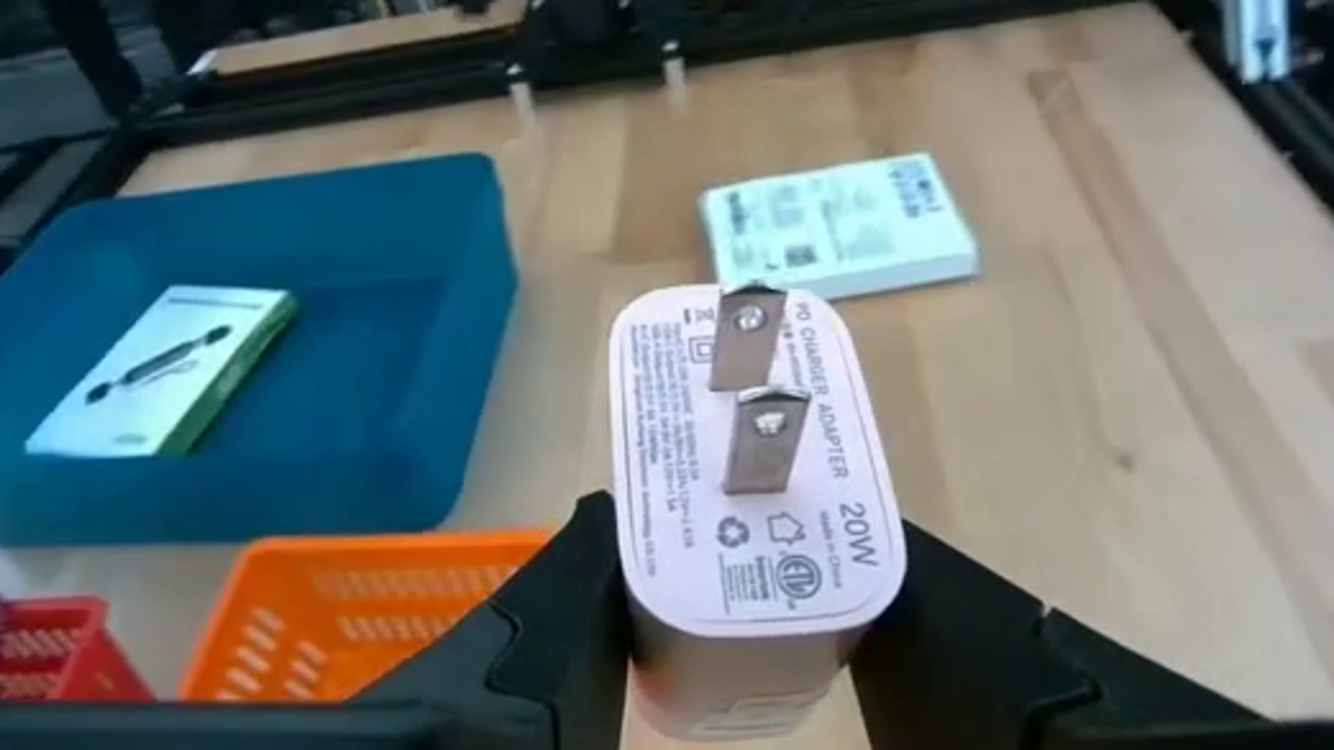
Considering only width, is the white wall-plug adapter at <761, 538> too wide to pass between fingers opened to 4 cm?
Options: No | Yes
No
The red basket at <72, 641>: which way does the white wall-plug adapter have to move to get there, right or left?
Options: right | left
left
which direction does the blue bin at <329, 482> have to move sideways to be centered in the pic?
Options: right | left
right
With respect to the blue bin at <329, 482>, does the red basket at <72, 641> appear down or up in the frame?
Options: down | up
down
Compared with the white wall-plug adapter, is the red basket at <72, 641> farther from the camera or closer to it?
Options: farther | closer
farther
